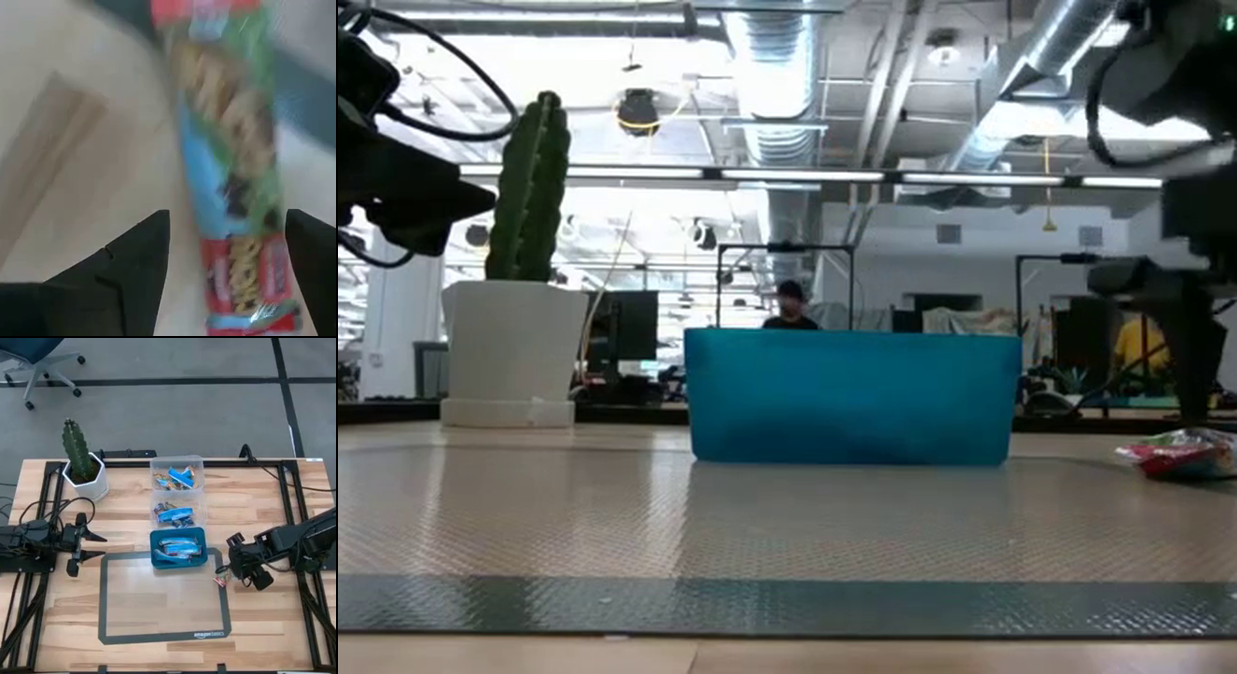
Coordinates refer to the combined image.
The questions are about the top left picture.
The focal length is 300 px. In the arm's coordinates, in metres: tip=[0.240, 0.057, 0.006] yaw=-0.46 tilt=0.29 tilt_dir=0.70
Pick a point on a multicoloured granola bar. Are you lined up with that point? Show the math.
Multicoloured granola bar: pixel (226, 149)
Where the gripper would land: (226, 218)
Offset right in the picture ≈ -0.001 m
Offset up in the picture ≈ 0.026 m
Picture right, in the arm's axes = (cos(yaw), sin(yaw)) = (cos(-0.46), sin(-0.46)) = (0.896, -0.444)
Picture up, in the arm's axes = (-sin(yaw), cos(yaw)) = (0.444, 0.896)
Move = offset right · picture right + offset up · picture up = -0.001 · (0.896, -0.444) + 0.026 · (0.444, 0.896) = (0.011, 0.024) m
Target = tip + move = (0.240, 0.057) + (0.011, 0.024) = (0.251, 0.081) m
Distance to move = √(0.011² + 0.024²) = 0.026 m
Lined up (within 0.02 m)? 0.026 ≥ 0.02, so no
